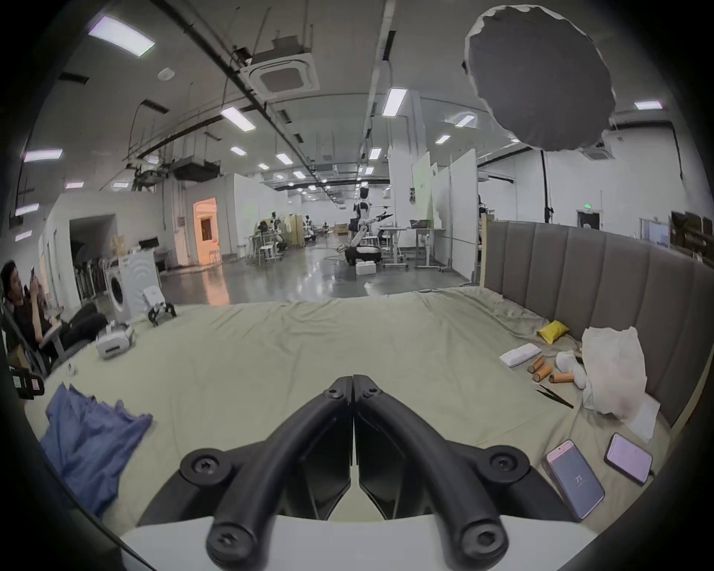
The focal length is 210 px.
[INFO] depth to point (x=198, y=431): 0.26m
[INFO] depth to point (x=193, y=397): 0.34m
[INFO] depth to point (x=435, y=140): 5.89m
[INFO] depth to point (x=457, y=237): 2.96m
